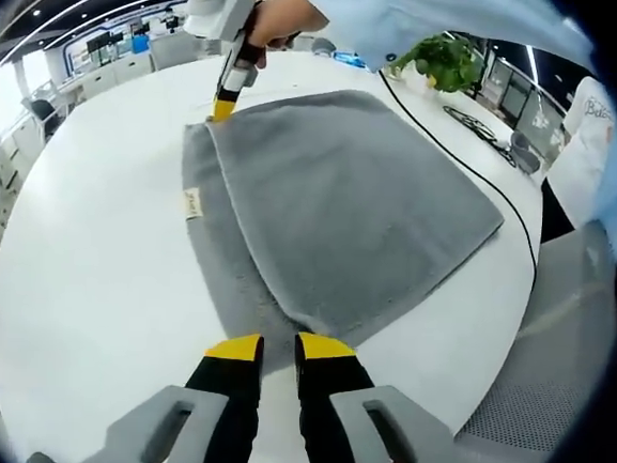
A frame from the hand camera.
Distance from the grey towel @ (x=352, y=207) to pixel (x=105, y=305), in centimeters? 24 cm.
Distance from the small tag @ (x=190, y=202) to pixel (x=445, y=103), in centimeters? 94 cm.
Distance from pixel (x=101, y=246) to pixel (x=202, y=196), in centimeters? 12 cm.
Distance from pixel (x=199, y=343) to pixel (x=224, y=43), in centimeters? 273 cm.
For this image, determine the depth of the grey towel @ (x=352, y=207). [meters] 0.22 m.
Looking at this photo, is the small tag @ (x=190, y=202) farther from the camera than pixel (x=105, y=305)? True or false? True.
